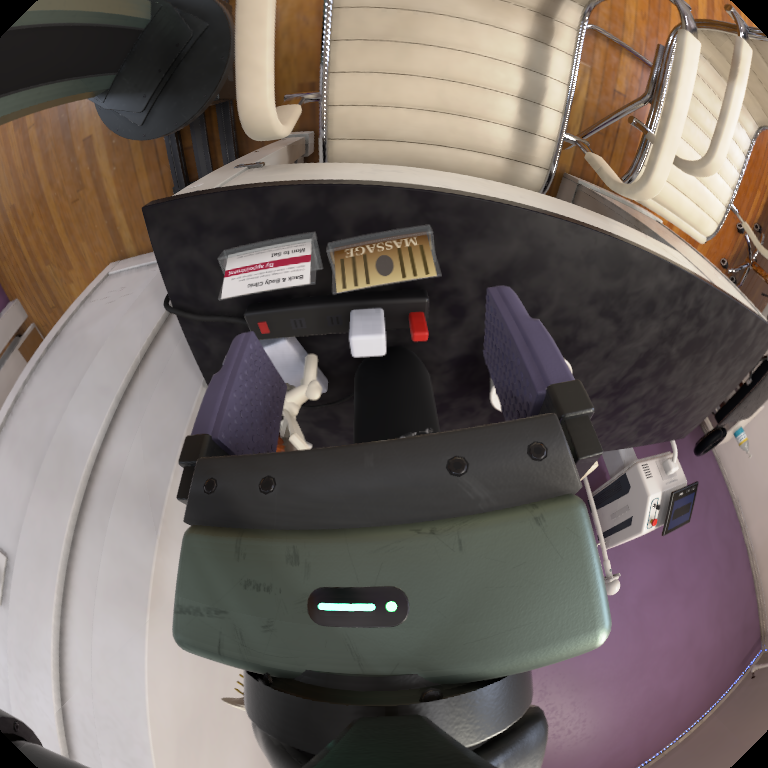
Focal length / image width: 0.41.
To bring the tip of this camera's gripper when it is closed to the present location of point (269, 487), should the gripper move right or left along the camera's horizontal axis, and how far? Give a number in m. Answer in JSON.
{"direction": "left", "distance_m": 0.022}

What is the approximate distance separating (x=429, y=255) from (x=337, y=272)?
85 mm

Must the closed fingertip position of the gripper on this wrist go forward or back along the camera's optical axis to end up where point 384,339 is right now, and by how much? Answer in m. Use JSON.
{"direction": "forward", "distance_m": 0.157}

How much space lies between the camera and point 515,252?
286 mm

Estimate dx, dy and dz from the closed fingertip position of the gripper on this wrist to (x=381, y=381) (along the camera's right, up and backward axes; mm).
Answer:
(2, -15, -214)

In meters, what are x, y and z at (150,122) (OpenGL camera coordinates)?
(-0.588, 0.659, -0.422)

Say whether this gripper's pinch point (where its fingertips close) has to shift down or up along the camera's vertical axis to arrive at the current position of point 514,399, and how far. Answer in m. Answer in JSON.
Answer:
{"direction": "down", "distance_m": 0.023}

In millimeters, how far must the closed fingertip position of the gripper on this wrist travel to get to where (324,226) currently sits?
191

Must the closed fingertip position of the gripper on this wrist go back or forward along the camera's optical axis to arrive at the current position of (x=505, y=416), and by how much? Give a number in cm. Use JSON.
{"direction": "back", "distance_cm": 1.8}

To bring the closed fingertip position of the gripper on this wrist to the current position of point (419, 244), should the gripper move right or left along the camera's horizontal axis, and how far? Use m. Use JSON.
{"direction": "right", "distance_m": 0.037}

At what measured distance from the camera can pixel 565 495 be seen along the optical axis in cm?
5.3

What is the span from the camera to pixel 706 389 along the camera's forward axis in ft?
1.71

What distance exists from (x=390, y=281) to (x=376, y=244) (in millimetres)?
44

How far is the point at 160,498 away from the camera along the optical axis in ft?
1.23

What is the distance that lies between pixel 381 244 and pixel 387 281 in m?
0.04

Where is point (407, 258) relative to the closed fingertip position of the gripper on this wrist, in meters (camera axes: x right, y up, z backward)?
(0.025, 0.094, -0.133)

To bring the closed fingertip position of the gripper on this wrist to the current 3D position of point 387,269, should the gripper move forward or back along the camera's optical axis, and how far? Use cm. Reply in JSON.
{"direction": "forward", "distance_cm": 13.4}

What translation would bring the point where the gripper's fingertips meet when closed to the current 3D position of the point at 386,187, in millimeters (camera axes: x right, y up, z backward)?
(7, 154, -105)

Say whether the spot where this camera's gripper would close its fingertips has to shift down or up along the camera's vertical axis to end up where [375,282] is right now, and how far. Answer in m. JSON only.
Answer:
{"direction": "up", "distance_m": 0.071}

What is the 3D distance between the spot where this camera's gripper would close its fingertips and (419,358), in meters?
0.28
